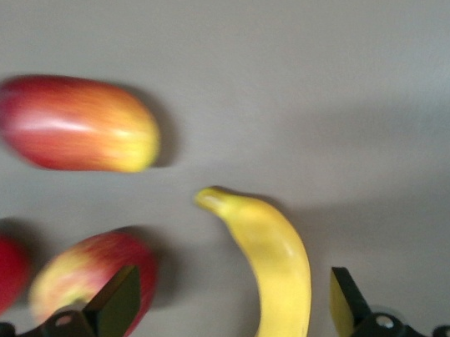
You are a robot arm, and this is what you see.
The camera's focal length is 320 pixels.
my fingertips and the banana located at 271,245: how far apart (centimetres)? 5.6 centimetres
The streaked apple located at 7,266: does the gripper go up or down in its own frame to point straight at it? Down
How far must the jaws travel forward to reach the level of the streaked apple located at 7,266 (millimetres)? 72 millimetres
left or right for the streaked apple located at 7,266 Left
